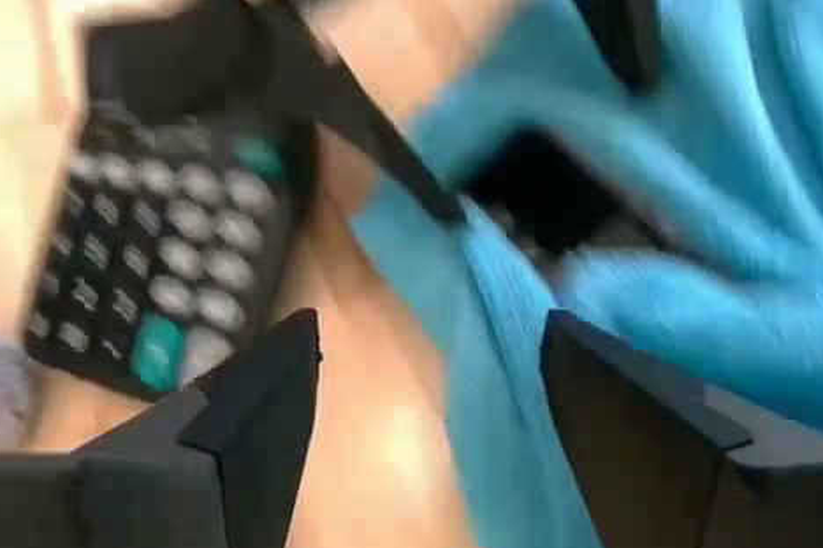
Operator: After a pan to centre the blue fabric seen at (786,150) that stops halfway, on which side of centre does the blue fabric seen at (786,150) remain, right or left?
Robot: right
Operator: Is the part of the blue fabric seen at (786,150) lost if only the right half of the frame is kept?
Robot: no
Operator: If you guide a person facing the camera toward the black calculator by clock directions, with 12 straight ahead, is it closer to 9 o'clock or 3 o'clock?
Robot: 3 o'clock
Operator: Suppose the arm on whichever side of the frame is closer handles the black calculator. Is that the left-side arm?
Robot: yes
